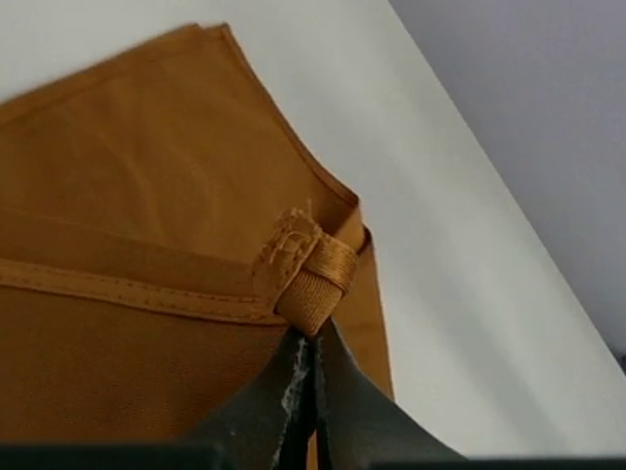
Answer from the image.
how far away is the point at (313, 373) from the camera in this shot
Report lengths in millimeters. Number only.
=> 112
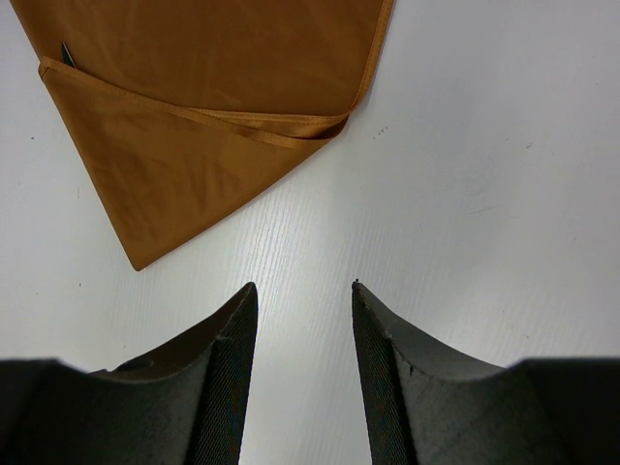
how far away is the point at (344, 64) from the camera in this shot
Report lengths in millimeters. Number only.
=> 295
